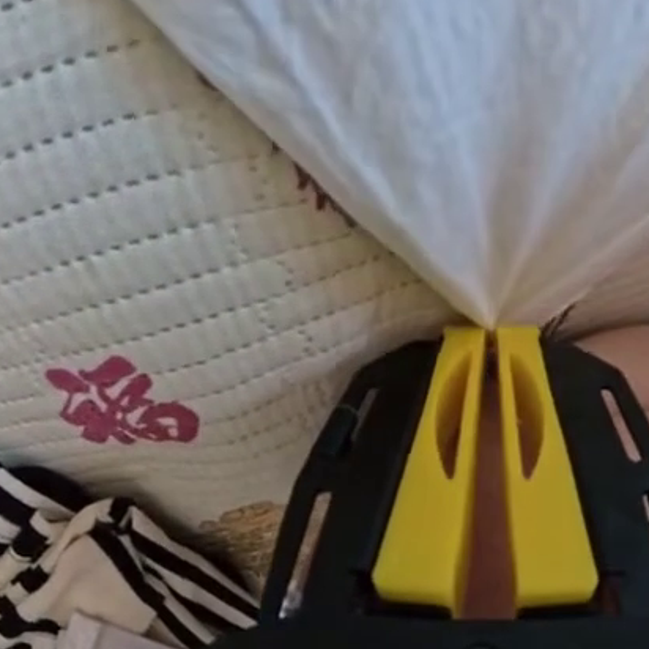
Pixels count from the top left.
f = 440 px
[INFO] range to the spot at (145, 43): 0.064 meters.
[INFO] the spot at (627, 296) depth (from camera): 0.162 meters.
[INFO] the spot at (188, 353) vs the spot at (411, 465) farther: The spot at (188, 353).
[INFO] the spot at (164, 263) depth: 0.095 meters.
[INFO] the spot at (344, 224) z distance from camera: 0.099 meters.
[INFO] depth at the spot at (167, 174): 0.081 meters.
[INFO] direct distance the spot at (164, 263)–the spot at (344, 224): 0.040 meters.
